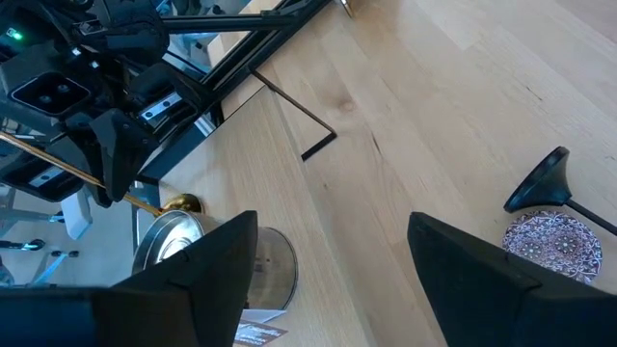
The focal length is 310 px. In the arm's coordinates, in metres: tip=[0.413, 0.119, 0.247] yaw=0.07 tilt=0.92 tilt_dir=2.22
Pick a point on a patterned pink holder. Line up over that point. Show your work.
Patterned pink holder: at (554, 245)
Spot straight below the gripper: (473, 268)
Error right in the image ≈ 0.067 m
Error up in the image ≈ 0.013 m
Image right, in the arm's axes = (cos(yaw), sin(yaw)) = (cos(0.07), sin(0.07)) = (0.998, 0.070)
Image up, in the arm's axes = (-sin(yaw), cos(yaw)) = (-0.070, 0.998)
Move = error right × image right + error up × image up = 0.067 × (0.998, 0.070) + 0.013 × (-0.070, 0.998) = (0.066, 0.018) m
New position = tip + move = (0.413, 0.119) + (0.066, 0.018) = (0.479, 0.137) m
Length of the move = √(0.066² + 0.018²) = 0.068 m
Already lined up (within 0.02 m)? 0.068 ≥ 0.02, so no
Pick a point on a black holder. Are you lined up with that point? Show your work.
Black holder: at (542, 183)
Spot straight below the gripper: (473, 268)
Error right in the image ≈ 0.069 m
Error up in the image ≈ 0.059 m
Image right, in the arm's axes = (cos(yaw), sin(yaw)) = (cos(0.07), sin(0.07)) = (0.998, 0.070)
Image up, in the arm's axes = (-sin(yaw), cos(yaw)) = (-0.070, 0.998)
Move = error right × image right + error up × image up = 0.069 × (0.998, 0.070) + 0.059 × (-0.070, 0.998) = (0.065, 0.064) m
New position = tip + move = (0.413, 0.119) + (0.065, 0.064) = (0.478, 0.183) m
Length of the move = √(0.065² + 0.064²) = 0.091 m
Lined up (within 0.02 m)? 0.091 ≥ 0.02, so no
